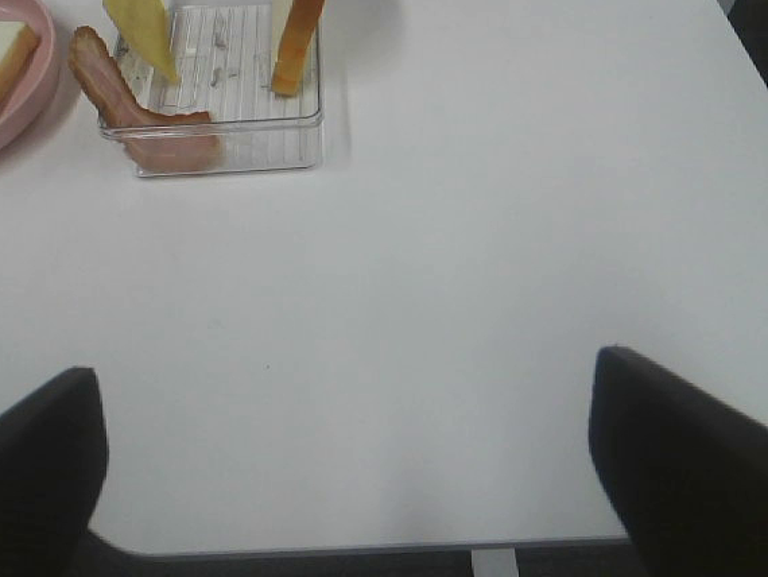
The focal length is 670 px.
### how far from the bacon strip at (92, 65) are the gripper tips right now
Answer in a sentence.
Distance from the claw tips to the bacon strip at (92, 65) is estimated at 33 cm.

